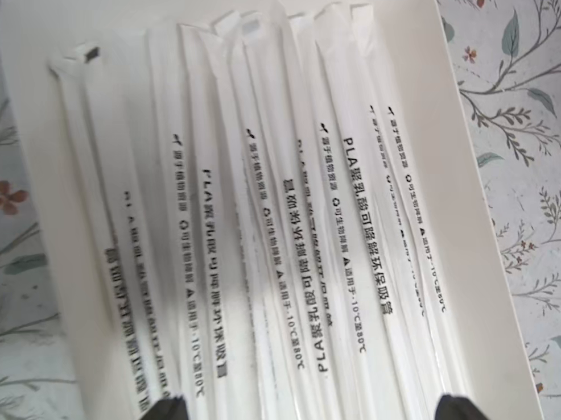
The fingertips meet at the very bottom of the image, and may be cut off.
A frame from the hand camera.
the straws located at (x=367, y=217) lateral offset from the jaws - 23 mm to the right.
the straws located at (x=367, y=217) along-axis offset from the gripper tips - 114 mm.
